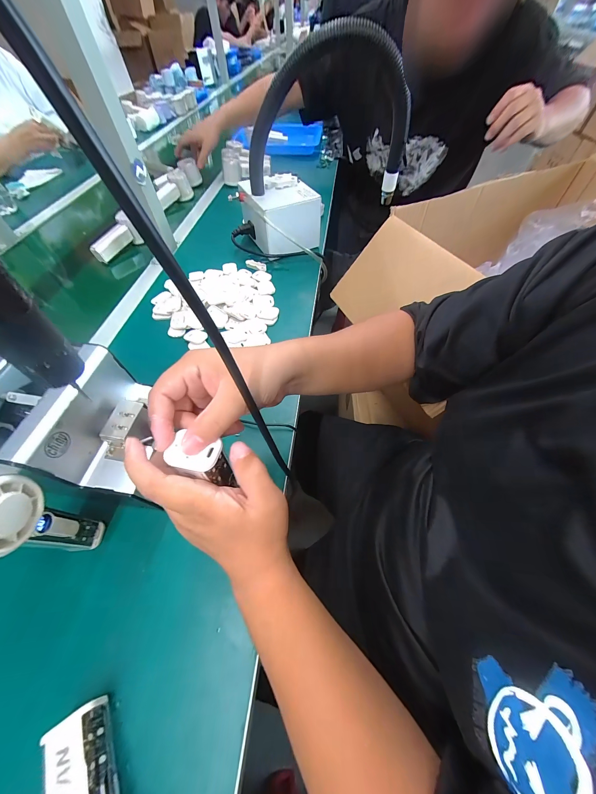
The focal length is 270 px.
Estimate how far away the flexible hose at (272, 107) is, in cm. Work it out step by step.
Edges: (382, 28), (382, 206)
Physical size ≈ 31.5 cm
Apparent size = 206 - 28 = 178 px
Distance = focal length * physical size / apparent size = 270 * 31.5 / 178 = 47.8 cm
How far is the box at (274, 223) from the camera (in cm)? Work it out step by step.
Edges: (243, 216), (321, 216)
Physical size ≈ 17.3 cm
Apparent size = 321 - 243 = 78 px
Distance = focal length * physical size / apparent size = 270 * 17.3 / 78 = 59.9 cm
